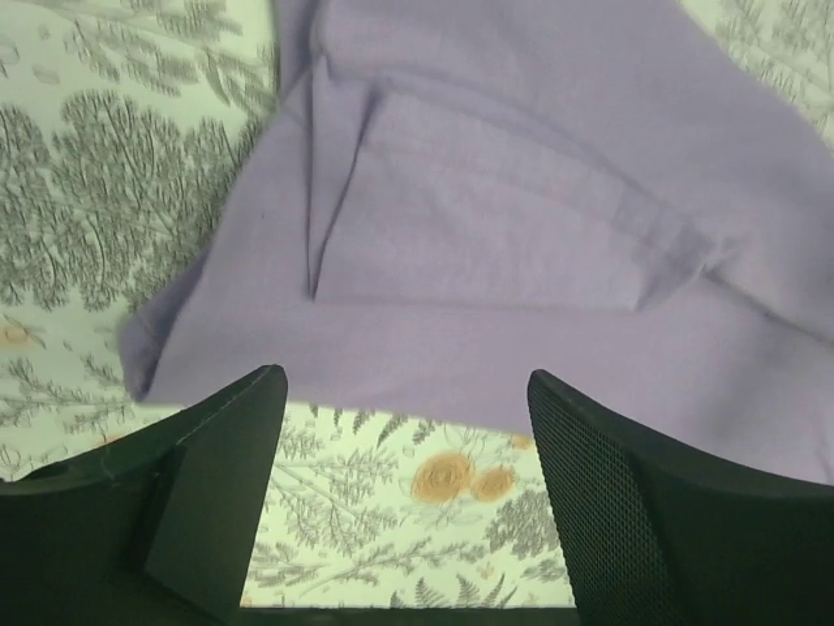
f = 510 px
The axial distance from the jaws to the lavender cloth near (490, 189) is 10.9 centimetres.
Centering the tool tip on the lavender cloth calls for a sideways translation of 3.8 centimetres right.
